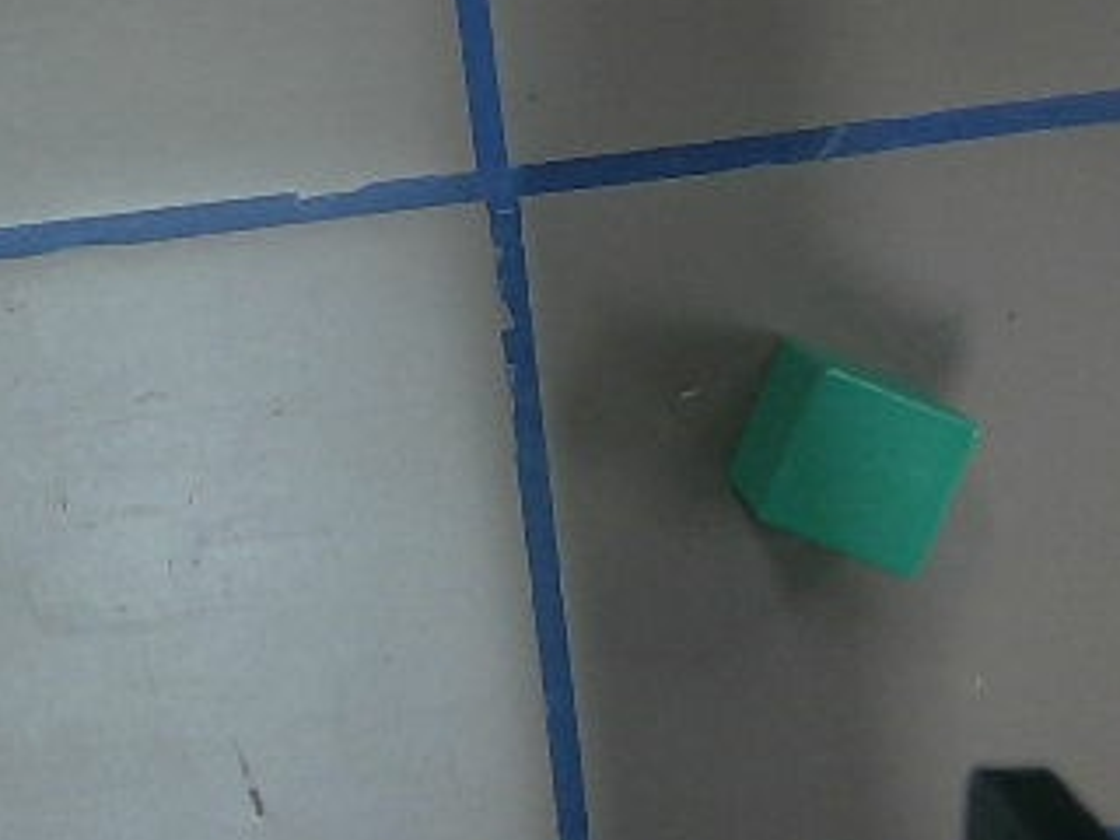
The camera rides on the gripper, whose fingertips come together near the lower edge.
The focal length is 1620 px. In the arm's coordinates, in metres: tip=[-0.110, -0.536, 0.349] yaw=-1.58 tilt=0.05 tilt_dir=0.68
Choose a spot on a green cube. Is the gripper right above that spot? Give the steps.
Green cube: at (848, 460)
Where the gripper would land: (414, 324)
Error right in the picture ≈ 0.122 m
Error up in the picture ≈ -0.034 m
Picture right, in the arm's axes = (cos(yaw), sin(yaw)) = (cos(-1.58), sin(-1.58)) = (-0.009, -1.000)
Picture up, in the arm's axes = (-sin(yaw), cos(yaw)) = (1.000, -0.009)
Move = error right × picture right + error up × picture up = 0.122 × (-0.009, -1.000) + (-0.034) × (1.000, -0.009) = (-0.035, -0.122) m
New position = tip + move = (-0.110, -0.536) + (-0.035, -0.122) = (-0.145, -0.658) m
Distance to move = √((-0.035)² + (-0.122)²) = 0.127 m
Lined up (within 0.02 m)? 0.127 ≥ 0.02, so no
